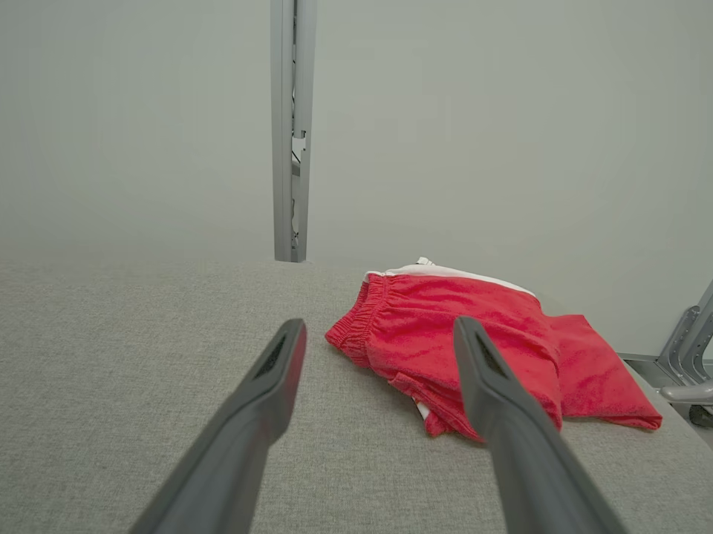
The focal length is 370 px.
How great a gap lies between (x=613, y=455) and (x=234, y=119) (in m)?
0.74

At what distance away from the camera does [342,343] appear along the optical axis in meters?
0.29

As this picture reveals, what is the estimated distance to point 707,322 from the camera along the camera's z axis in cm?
84.9

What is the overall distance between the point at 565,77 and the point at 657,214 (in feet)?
1.22

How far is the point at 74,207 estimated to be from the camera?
0.76 meters

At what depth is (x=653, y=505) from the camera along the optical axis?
0.696 feet

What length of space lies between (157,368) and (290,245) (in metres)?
0.56

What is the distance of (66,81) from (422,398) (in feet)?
2.69

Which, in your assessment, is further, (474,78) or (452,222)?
(452,222)

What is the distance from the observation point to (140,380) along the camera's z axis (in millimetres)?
256

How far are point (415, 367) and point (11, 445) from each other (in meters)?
0.24

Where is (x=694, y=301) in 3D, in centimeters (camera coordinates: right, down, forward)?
(84.6, 8.4, 85.0)

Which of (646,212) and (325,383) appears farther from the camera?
(646,212)

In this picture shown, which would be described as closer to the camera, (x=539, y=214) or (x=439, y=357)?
(x=439, y=357)

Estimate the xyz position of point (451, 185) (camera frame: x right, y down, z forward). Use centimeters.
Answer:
(19.5, -16.7, 75.5)

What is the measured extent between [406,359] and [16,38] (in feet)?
2.82

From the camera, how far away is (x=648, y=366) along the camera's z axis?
924mm

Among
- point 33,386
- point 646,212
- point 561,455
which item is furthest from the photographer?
point 646,212

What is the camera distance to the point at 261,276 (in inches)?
17.11

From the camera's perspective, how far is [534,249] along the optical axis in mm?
804

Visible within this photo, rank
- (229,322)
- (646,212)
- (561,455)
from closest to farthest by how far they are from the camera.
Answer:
1. (561,455)
2. (229,322)
3. (646,212)

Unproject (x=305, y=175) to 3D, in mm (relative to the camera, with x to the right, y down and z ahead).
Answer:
(-102, -183, 755)

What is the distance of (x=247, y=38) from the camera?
0.65 metres
